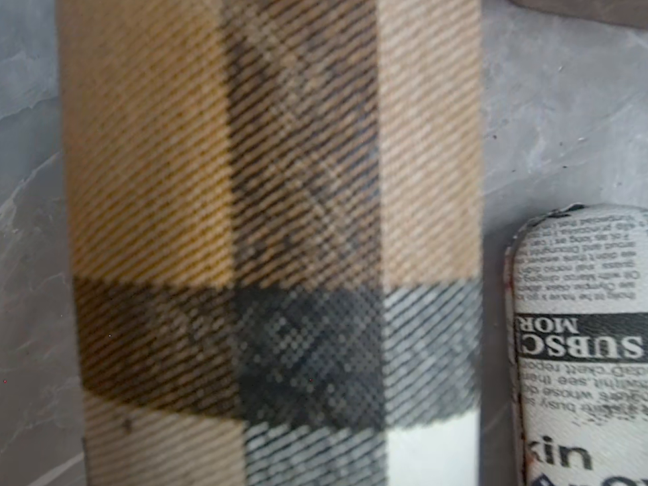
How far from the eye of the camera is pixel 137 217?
2.46 inches

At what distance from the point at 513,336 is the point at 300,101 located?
16.3cm

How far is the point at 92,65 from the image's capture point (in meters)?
0.063

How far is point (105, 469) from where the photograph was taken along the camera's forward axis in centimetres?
7.0

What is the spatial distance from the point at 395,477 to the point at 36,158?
0.813 ft

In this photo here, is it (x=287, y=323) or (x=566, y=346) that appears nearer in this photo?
(x=287, y=323)

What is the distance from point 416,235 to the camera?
6.2cm

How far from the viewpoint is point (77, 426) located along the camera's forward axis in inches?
8.98

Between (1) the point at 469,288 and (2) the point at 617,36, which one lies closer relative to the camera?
(1) the point at 469,288

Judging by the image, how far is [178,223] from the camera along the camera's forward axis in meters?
0.061

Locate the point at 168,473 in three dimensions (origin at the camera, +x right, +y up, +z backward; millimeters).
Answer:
(-23, -32, -66)

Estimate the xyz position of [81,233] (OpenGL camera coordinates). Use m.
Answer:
(-0.038, 0.002, -0.067)

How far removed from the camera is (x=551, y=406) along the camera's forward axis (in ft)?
0.570

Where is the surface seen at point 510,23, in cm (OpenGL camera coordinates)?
(8.2, 9.2, -20.4)

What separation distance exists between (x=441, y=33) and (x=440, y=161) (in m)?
0.016

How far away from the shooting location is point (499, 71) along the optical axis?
0.204 metres

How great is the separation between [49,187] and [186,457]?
0.218m

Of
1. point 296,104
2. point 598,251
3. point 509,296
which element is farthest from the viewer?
point 509,296

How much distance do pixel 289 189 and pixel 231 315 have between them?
0.72 inches

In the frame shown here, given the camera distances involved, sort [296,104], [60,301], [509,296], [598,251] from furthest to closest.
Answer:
[60,301]
[509,296]
[598,251]
[296,104]

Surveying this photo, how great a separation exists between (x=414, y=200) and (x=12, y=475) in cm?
27.9

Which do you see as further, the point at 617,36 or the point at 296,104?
the point at 617,36

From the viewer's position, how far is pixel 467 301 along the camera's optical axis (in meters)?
0.067
